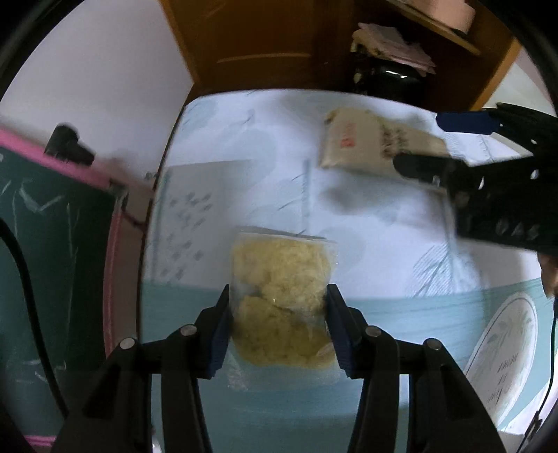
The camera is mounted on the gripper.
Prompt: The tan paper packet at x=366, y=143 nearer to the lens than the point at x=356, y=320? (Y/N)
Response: N

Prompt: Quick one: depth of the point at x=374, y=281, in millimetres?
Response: Roughly 131 millimetres

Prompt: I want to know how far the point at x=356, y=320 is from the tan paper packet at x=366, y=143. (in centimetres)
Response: Roughly 12.7 centimetres

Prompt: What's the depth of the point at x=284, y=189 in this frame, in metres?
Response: Roughly 0.151 metres

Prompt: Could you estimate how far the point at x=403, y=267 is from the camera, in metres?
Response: Roughly 0.131 metres

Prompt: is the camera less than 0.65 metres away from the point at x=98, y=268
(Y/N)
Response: Y

